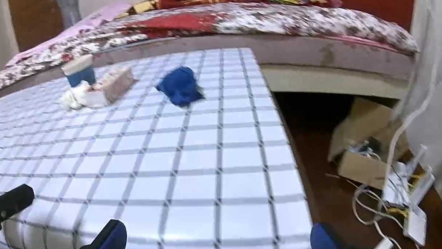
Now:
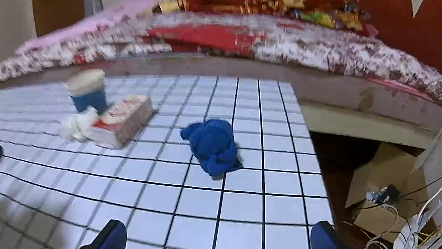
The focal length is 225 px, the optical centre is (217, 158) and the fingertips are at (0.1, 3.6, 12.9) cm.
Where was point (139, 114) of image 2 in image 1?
[123, 80]
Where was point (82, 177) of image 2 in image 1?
[79, 129]
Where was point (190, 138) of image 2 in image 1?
[161, 84]
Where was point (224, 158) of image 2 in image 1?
[187, 91]
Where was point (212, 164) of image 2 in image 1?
[178, 96]
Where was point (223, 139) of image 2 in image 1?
[184, 77]
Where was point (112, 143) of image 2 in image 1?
[102, 101]
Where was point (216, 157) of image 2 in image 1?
[180, 91]
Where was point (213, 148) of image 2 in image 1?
[177, 84]
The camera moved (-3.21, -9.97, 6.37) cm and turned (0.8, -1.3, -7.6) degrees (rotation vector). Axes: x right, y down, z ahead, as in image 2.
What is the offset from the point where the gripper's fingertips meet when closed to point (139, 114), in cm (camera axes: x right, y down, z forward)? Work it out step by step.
Same point in image 1: (123, 80)
Lens distortion: too large to triangulate
Depth by eye ≈ 33.5 cm
Right of the camera ≈ -12.3 cm
Down from the camera ≈ -6.9 cm
Offset = (right, down, depth) - fingertips = (-12.3, -6.9, 33.5) - (0.1, 3.6, 12.9) = (-12.4, -10.5, 20.6) cm
If I closed now, would that point be between the fingertips? no
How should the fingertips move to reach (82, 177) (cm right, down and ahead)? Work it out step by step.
Same point in image 1: (79, 129)
Lens distortion: too large to triangulate
Depth by eye ≈ 26.1 cm
Right of the camera ≈ -18.1 cm
Down from the camera ≈ 2.5 cm
Offset = (right, down, depth) - fingertips = (-18.1, 2.5, 26.1) - (0.1, 3.6, 12.9) = (-18.2, -1.1, 13.2) cm
If I closed now, would that point be between the fingertips? no
